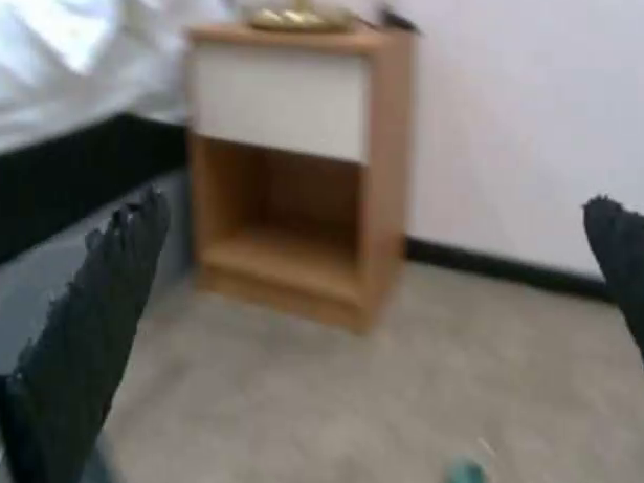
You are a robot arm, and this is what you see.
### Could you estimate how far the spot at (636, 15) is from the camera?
Close to 98.6cm.

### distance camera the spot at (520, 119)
About 112.0cm.

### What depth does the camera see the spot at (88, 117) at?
The camera is 83.3cm from the spot at (88, 117).

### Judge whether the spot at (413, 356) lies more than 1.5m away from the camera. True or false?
false

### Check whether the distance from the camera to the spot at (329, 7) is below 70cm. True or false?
false

